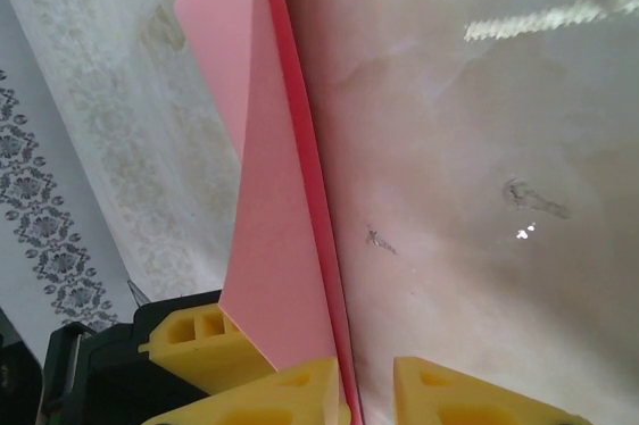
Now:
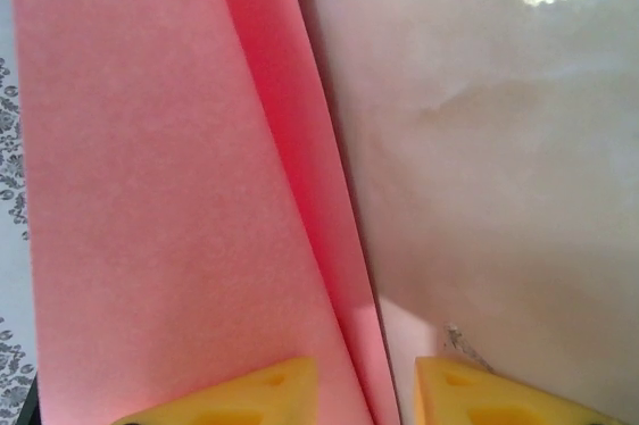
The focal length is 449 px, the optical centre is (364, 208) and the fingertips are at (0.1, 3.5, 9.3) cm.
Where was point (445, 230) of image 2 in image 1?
[358, 158]
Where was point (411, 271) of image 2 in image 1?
[345, 195]
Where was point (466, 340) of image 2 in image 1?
[379, 235]
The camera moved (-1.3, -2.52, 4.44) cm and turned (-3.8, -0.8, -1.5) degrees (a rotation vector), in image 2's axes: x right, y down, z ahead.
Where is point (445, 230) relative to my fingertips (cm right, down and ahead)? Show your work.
Same point in image 1: (358, 158)
Lens distortion: small
Corrected for the turn = (358, 158) rotated by (3.8, 0.8, 1.5) degrees = (366, 128)
Disparity in y = 128 - 230 = -102 px
Pixels from centre = 128 - 208 = -80 px
Depth = (focal length · move down - pixels from centre · move ahead) / disparity = (449 · (-2.52) - (-80) · 4.44) / (-102) = (-1131.48 - (-355.2)) / (-102) = -776.28 / (-102) = 7.6 cm
Right of the camera = (x - centre x) · depth / focal length = (445 - 364) · 7.6 / 449 = 1.4 cm
Down from the camera = (y - centre y) · depth / focal length = (230 - 208) · 7.6 / 449 = 0.4 cm
Offset = (right, down, depth) - fingertips = (1.4, 0.4, 7.6) - (0.1, 3.5, 9.3) = (1.3, -3.1, -1.7) cm
Between the fingers? no
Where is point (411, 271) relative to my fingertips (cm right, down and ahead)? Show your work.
Same point in image 1: (345, 195)
Lens distortion: small
Corrected for the turn = (345, 195) rotated by (3.8, 0.8, 1.5) degrees = (352, 165)
Disparity in y = 165 - 271 = -106 px
Pixels from centre = 165 - 208 = -43 px
Depth = (focal length · move down - pixels from centre · move ahead) / disparity = (449 · (-2.52) - (-43) · 4.44) / (-106) = (-1131.48 - (-190.92)) / (-106) = -940.56 / (-106) = 8.9 cm
Right of the camera = (x - centre x) · depth / focal length = (411 - 364) · 8.9 / 449 = 0.9 cm
Down from the camera = (y - centre y) · depth / focal length = (271 - 208) · 8.9 / 449 = 1.2 cm
Offset = (right, down, depth) - fingertips = (0.9, 1.2, 8.9) - (0.1, 3.5, 9.3) = (0.8, -2.3, -0.4) cm
Between the fingers? no
